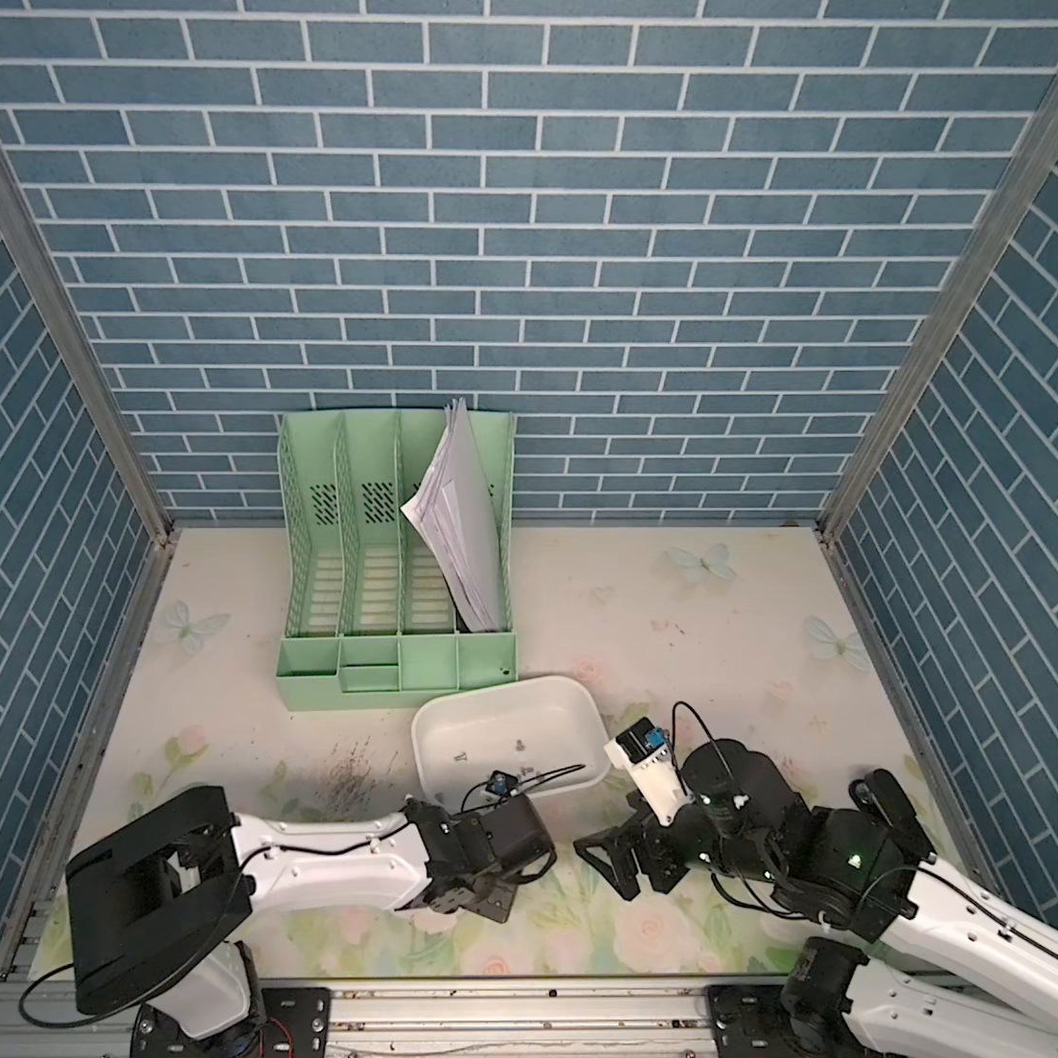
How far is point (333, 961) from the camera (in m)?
0.796
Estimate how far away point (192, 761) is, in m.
0.949
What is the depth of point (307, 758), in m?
0.951
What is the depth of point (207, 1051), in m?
0.650
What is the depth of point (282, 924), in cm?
82.0
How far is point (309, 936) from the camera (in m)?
0.813
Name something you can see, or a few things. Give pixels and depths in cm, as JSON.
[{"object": "green plastic file organizer", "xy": [368, 615], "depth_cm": 110.4}]
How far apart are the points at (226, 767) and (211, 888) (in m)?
0.536
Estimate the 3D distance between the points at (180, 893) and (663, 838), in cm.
41.3
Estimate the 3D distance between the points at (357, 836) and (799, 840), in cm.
35.1
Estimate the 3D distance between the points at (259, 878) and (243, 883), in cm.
1.3
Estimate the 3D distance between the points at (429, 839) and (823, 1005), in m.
0.394
